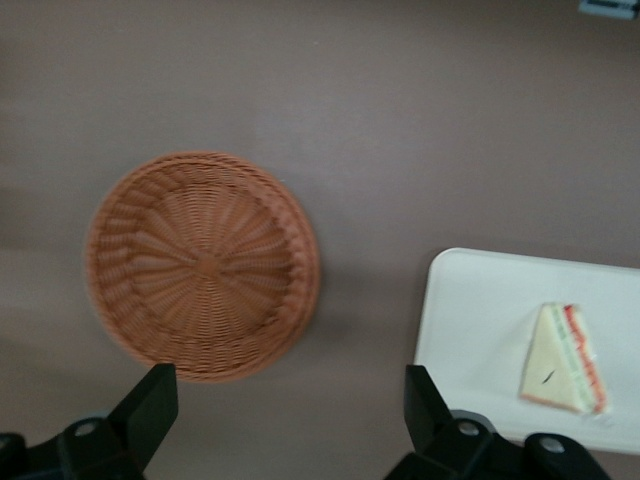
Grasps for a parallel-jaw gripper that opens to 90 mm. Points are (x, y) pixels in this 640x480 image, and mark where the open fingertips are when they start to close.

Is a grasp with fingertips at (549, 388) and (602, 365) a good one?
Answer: Yes

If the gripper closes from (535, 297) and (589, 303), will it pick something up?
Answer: No

